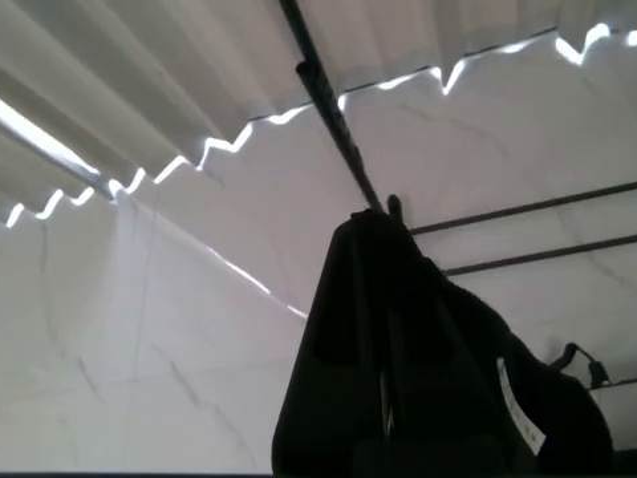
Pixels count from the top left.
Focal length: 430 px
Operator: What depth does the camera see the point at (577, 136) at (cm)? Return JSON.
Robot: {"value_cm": 119.2}
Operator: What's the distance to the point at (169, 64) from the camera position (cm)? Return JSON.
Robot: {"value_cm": 129.4}
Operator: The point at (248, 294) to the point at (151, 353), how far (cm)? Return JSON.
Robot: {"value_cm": 36.4}
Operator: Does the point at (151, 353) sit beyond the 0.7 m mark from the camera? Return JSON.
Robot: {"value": true}
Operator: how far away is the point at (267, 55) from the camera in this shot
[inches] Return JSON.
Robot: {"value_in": 52.6}
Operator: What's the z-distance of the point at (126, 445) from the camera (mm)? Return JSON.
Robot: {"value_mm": 1238}
